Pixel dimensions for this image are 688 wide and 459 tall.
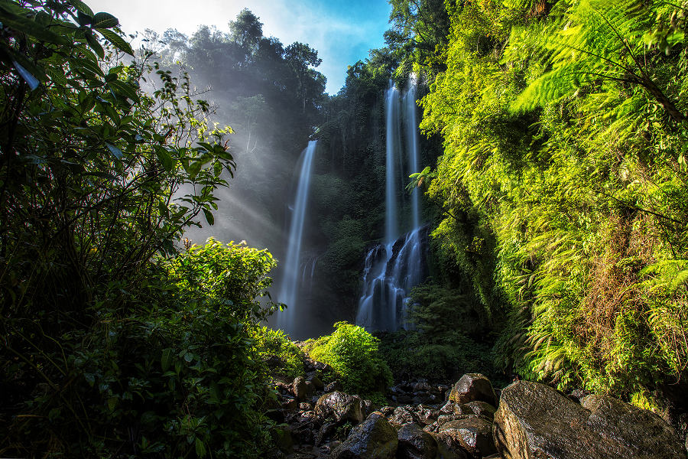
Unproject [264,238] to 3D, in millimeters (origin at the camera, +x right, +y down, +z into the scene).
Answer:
(-6586, 732, 23234)

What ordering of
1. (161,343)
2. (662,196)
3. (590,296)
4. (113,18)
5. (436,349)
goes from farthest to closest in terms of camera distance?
(436,349) > (590,296) > (662,196) > (161,343) > (113,18)

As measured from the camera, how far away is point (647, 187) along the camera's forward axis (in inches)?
111

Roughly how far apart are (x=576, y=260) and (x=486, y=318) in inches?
226

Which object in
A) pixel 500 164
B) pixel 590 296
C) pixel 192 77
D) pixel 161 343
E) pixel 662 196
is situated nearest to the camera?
pixel 161 343

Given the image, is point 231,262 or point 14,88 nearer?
point 14,88

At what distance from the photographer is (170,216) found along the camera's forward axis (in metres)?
2.37

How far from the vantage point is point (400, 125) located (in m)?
23.1

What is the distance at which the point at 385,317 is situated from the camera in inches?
603

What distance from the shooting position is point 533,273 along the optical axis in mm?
4914

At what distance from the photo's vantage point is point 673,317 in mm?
2605

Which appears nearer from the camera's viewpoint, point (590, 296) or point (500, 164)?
point (590, 296)

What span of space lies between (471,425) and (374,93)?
2605 cm

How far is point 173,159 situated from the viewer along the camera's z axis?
154cm

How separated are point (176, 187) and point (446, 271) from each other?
1097 centimetres

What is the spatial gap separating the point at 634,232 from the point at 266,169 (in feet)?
79.8

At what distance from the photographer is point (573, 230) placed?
3.72 meters

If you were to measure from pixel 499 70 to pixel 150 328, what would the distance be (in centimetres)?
680

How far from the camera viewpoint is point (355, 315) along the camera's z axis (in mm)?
16188

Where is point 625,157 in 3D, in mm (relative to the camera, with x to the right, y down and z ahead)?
(3142, -797, 3113)

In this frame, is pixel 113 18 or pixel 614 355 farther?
pixel 614 355

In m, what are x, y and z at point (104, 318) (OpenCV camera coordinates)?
(-1.41, 0.52, 1.64)

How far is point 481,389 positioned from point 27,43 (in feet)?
21.8
